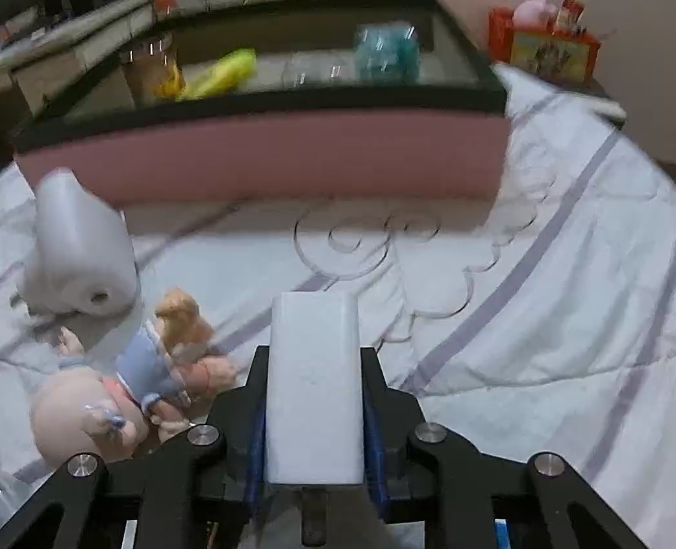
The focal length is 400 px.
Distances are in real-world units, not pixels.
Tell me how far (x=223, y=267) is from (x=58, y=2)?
1625 mm

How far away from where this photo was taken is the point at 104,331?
0.477 feet

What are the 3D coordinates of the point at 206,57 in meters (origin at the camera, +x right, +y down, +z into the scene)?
(-0.126, -0.211, 0.333)

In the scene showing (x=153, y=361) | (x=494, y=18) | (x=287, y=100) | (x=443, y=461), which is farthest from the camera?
(x=494, y=18)

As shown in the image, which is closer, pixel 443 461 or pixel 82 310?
pixel 443 461

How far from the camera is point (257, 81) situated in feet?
0.934

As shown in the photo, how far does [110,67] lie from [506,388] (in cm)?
34.9

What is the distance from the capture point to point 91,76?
239mm

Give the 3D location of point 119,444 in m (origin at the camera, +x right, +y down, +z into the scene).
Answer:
(-0.064, 0.051, 0.098)

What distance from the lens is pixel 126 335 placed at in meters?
0.144

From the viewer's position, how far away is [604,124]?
0.744 feet

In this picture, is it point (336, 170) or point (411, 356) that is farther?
point (336, 170)

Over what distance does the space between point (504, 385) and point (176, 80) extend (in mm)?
298

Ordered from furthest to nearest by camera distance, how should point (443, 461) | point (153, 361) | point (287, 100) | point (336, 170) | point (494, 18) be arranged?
point (494, 18), point (336, 170), point (287, 100), point (153, 361), point (443, 461)

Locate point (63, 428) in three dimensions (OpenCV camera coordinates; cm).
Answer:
(-7.8, 4.5, 8.9)

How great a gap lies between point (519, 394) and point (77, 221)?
17.4 cm

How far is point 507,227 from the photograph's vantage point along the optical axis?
0.550 ft

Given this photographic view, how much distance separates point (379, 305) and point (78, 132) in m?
0.172

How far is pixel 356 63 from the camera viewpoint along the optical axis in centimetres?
22.9

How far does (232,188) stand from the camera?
190mm

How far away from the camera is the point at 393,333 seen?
13.9 centimetres

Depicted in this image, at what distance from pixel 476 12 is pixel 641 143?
2.908 ft
